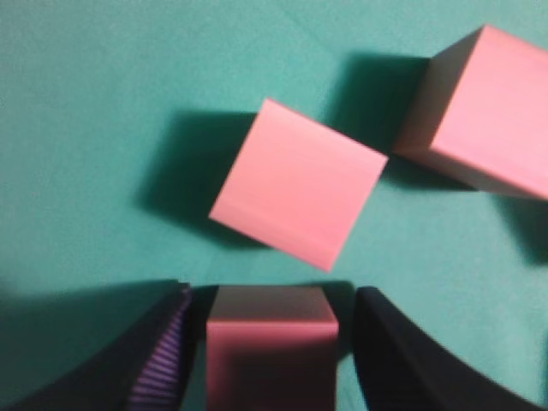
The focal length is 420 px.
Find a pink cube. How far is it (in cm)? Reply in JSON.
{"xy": [301, 180], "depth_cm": 9.4}
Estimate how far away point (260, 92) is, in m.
0.123
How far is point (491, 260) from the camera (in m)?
0.127
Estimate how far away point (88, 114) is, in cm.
12.2
